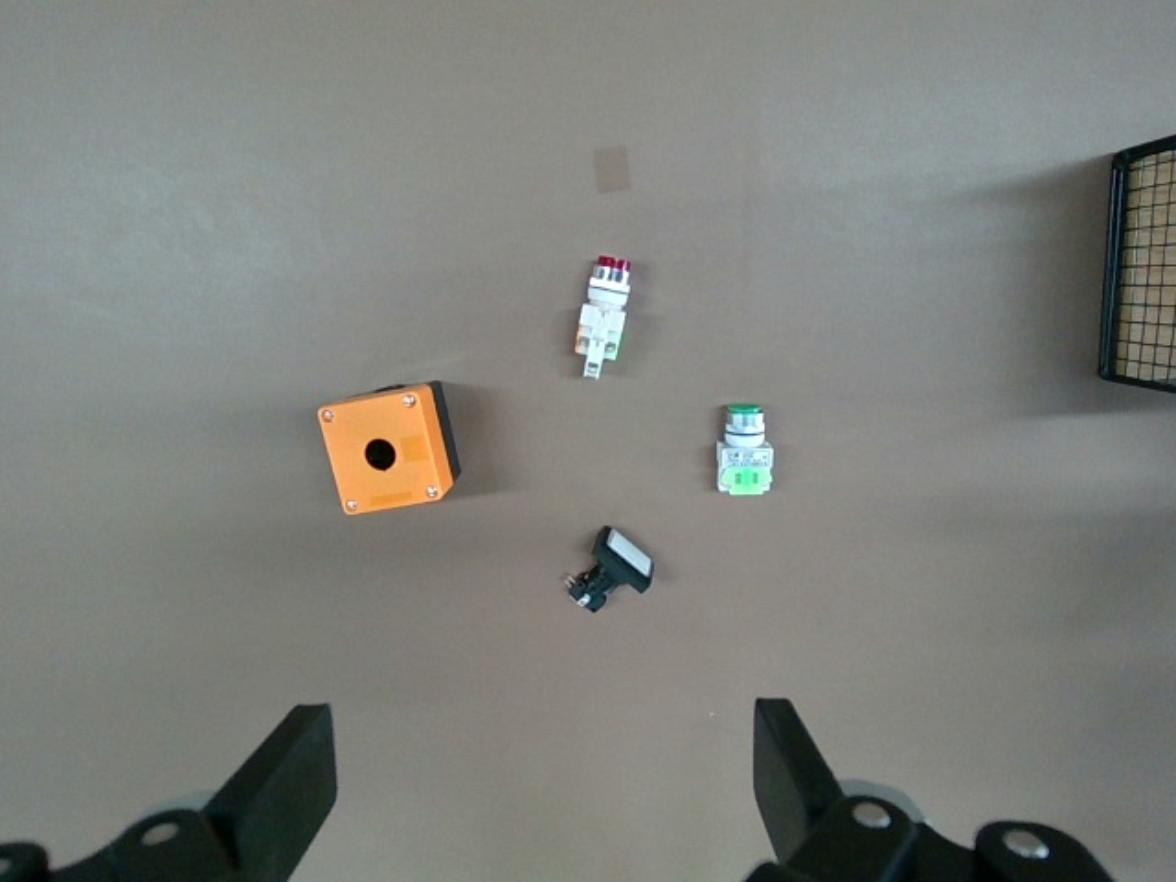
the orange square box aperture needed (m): 0.086
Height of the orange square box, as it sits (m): 0.065
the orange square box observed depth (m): 0.497
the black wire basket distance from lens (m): 0.503
